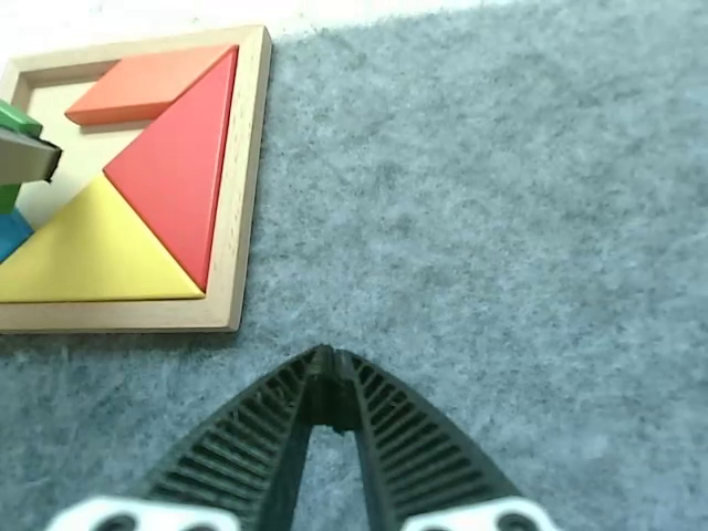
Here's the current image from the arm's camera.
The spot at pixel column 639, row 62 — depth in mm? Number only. 167
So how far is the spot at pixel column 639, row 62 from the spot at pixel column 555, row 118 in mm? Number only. 34
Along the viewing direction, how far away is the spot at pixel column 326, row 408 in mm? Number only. 116
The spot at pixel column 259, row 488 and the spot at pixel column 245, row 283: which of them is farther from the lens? spot at pixel column 245, row 283
